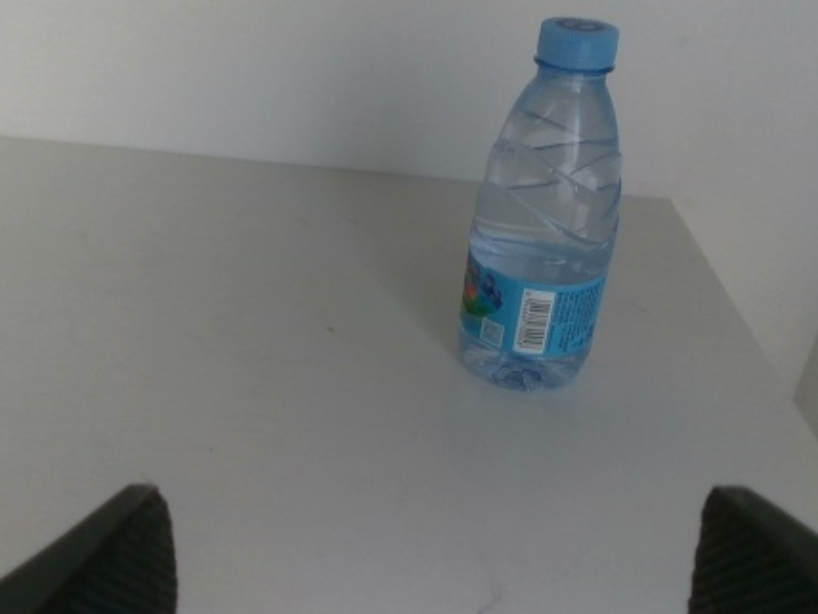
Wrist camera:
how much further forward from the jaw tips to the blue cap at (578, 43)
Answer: Around 25.9 centimetres to go.
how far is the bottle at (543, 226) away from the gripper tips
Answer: Distance is 27.3 centimetres.
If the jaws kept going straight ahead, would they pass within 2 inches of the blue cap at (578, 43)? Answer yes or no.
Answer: No
